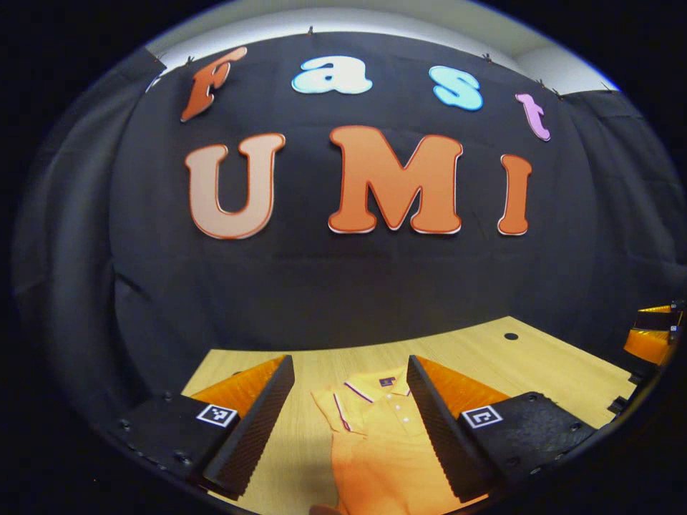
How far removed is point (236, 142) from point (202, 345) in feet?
2.228

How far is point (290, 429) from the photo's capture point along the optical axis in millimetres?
291

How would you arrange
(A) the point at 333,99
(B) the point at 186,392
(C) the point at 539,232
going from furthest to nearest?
(C) the point at 539,232 > (A) the point at 333,99 > (B) the point at 186,392

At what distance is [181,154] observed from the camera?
0.465 meters

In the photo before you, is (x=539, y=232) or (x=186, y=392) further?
(x=539, y=232)

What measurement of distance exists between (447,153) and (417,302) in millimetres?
482

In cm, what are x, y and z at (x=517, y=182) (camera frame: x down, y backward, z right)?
(-27.7, -53.2, 54.3)

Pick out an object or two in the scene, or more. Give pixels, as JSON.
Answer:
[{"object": "wooden table", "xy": [537, 361]}, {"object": "orange polo shirt", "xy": [379, 444]}]

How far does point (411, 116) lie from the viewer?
18.96 inches

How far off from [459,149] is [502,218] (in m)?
0.266

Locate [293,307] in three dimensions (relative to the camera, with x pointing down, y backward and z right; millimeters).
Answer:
(154, -595, -135)

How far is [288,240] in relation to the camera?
550 millimetres

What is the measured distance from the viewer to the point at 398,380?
0.435 meters

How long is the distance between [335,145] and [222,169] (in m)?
0.295

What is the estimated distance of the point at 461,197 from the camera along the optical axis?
543mm

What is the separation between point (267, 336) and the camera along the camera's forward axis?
23.99 inches

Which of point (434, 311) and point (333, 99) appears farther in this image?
point (434, 311)

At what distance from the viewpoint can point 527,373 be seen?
0.350m
